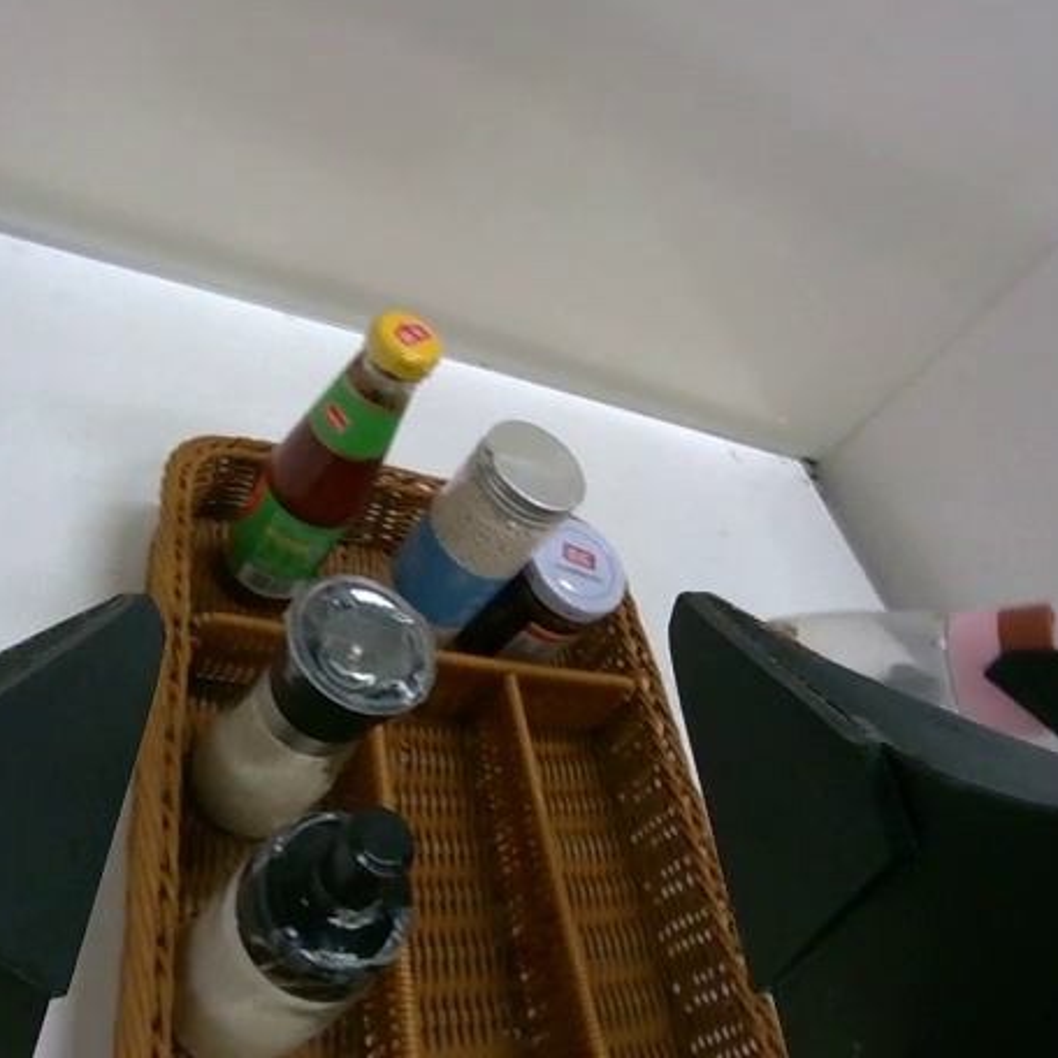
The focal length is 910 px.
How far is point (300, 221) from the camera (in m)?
0.683
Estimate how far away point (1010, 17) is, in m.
0.642
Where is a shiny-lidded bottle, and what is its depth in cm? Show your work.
Position in the image: (309, 919)
Endpoints: (235, 878), (359, 996)
Apparent size = √((359 - 235)² + (996 - 878)²) = 171 px
Actual size ≈ 5.6 cm
Distance from the camera = focal length · actual size / apparent size = 910 · 5.6 / 171 = 29.8 cm
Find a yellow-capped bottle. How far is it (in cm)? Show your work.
Position in the image: (309, 495)
Endpoints: (288, 435), (371, 482)
Apparent size = √((371 - 288)² + (482 - 435)²) = 95 px
Actual size ≈ 4.5 cm
Distance from the camera = focal length · actual size / apparent size = 910 · 4.5 / 95 = 43.1 cm
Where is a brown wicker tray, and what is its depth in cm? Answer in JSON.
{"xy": [537, 820], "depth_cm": 43.5}
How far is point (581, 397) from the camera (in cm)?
86.5
